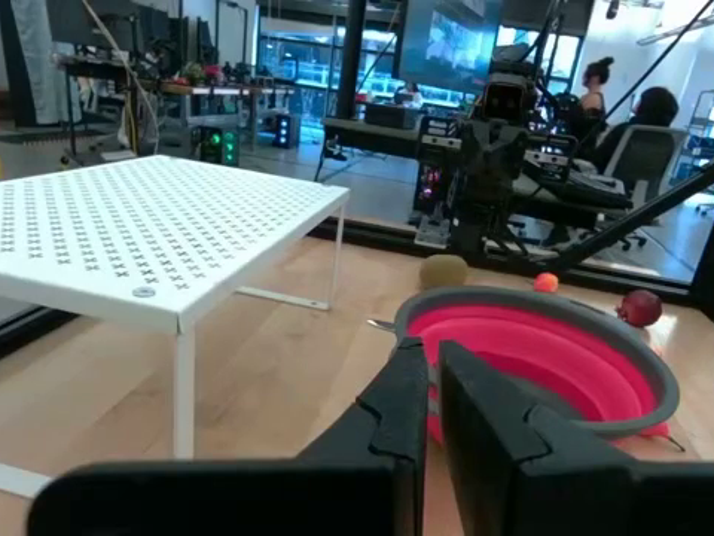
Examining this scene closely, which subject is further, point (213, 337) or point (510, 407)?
point (213, 337)

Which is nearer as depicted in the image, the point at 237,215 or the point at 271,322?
the point at 237,215

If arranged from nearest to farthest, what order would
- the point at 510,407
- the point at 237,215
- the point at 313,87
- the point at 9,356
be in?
1. the point at 510,407
2. the point at 237,215
3. the point at 9,356
4. the point at 313,87

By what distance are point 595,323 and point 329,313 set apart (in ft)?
0.895

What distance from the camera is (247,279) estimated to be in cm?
27.7

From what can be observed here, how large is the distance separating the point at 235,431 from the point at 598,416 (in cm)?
27.5

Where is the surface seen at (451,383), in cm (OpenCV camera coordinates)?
(1.7, 2.1, 8.7)

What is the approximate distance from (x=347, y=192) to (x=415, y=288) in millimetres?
199

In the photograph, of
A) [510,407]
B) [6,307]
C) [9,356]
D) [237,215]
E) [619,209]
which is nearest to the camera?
[510,407]

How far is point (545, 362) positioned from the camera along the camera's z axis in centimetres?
41.6

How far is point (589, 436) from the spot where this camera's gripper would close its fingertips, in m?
0.049

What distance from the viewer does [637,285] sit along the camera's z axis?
722mm

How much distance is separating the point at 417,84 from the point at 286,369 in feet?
3.062

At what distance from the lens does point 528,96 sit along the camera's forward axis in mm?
550

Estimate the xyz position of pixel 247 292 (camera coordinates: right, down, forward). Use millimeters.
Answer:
(-125, 28, 563)

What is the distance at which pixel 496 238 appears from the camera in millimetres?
759

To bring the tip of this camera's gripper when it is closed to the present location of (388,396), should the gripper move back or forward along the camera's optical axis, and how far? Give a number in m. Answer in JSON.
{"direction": "back", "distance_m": 0.033}

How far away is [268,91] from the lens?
4.415m

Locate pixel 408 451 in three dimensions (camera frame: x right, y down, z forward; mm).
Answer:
(6, 23, 59)

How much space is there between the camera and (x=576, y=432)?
0.063 m

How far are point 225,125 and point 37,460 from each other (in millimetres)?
4467

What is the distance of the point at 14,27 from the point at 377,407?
560.4 centimetres

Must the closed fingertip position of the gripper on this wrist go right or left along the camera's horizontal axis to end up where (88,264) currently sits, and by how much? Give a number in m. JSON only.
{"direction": "left", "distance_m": 0.150}

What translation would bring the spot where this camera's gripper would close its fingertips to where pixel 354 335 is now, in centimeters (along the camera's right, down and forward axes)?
(-1.8, 4.9, 38.8)

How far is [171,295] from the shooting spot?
0.740ft

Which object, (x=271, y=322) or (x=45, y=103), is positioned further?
(x=45, y=103)

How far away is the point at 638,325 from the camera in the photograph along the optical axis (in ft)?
1.970
